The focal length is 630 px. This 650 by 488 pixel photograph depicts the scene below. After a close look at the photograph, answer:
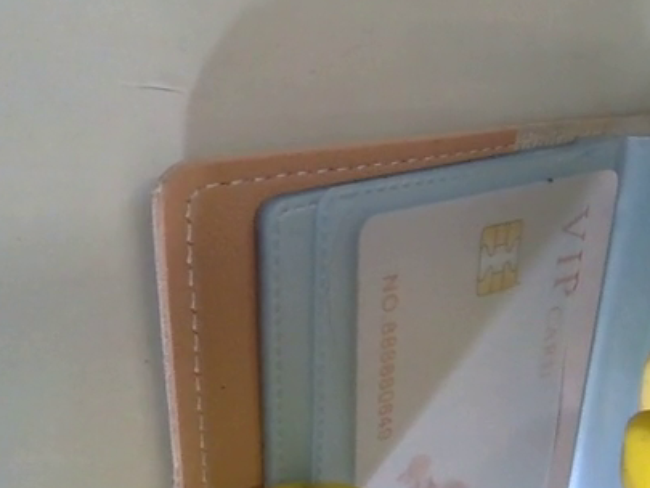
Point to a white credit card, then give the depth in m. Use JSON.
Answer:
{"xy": [471, 360], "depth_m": 0.101}

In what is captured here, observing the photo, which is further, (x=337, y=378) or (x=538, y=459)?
(x=538, y=459)

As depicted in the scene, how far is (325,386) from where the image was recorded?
87mm

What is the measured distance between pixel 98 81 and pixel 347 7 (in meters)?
0.033

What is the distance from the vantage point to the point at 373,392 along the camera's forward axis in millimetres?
92

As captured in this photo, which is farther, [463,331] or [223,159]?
[463,331]

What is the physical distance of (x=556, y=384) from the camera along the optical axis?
11.6cm

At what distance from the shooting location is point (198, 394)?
80 mm

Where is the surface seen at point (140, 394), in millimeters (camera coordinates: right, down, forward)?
(-24, 19, 80)

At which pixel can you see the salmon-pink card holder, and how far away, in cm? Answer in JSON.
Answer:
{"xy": [209, 331], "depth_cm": 7.8}

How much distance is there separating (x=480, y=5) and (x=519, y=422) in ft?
0.232

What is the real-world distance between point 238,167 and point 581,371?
8.1cm

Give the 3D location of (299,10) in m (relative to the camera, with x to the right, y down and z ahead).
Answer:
(-0.003, -0.028, 0.078)

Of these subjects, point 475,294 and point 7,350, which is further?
point 475,294

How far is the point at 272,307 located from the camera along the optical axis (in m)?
0.079

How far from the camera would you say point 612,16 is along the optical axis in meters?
0.111

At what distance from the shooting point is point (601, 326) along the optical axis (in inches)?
4.69

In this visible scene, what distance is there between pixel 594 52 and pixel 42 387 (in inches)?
3.98

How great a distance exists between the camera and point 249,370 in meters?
0.082
